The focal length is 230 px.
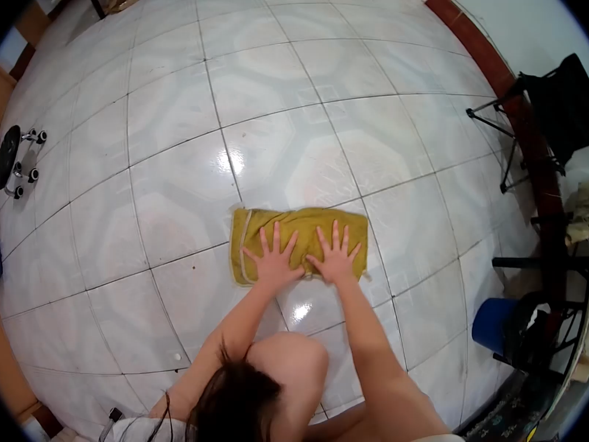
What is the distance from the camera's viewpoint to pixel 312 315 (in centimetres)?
54.5

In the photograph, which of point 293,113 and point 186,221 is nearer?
point 186,221

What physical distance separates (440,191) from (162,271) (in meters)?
0.867

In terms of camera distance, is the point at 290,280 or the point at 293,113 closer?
the point at 290,280

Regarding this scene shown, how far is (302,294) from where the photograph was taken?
22.00 inches

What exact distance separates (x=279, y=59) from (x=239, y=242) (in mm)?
598

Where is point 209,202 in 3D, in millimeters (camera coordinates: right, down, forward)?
(-213, -47, 543)

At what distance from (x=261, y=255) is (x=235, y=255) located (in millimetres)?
64

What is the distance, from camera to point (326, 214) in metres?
0.570

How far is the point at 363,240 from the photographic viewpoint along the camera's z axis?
57.5cm

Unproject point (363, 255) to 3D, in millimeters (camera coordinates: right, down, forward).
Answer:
(178, 91, 570)

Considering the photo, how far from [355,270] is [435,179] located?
414 mm

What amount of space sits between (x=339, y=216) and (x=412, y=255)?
0.253 meters

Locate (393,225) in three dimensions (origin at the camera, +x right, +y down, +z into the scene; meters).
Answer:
(0.277, 0.012, 0.595)

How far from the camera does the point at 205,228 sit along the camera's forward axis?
536mm

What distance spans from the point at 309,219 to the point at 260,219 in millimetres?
119

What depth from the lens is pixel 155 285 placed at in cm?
50.9

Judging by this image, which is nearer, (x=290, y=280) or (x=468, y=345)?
(x=290, y=280)

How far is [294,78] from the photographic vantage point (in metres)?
0.613

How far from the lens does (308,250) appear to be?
0.550 meters

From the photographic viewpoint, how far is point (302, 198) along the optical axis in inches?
22.56
